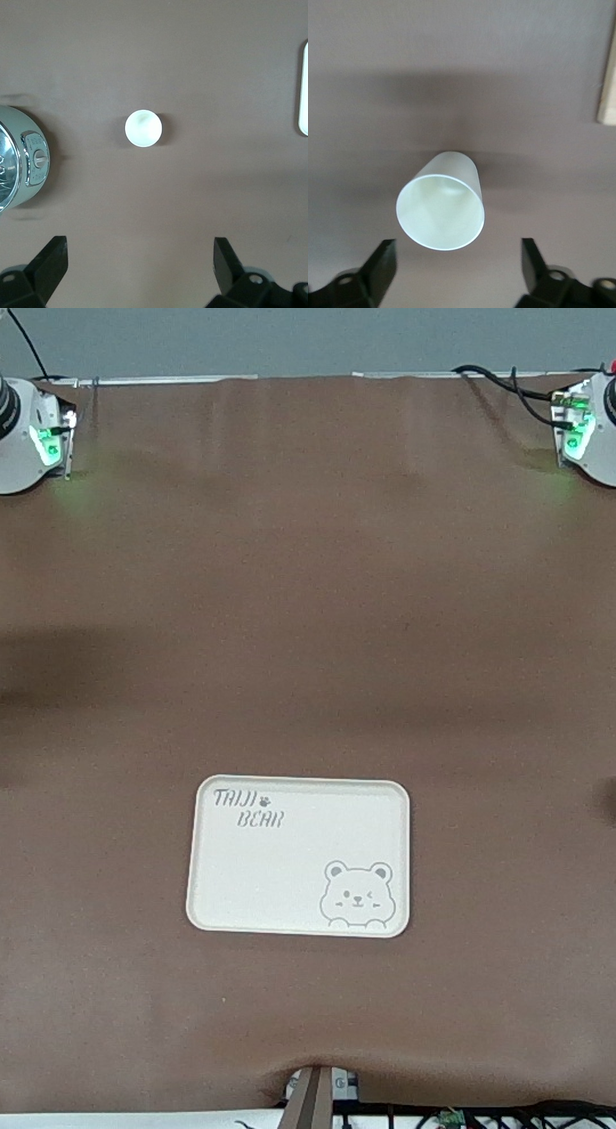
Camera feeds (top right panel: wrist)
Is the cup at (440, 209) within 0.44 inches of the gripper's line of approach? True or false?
false
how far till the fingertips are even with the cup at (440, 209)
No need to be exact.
4 inches
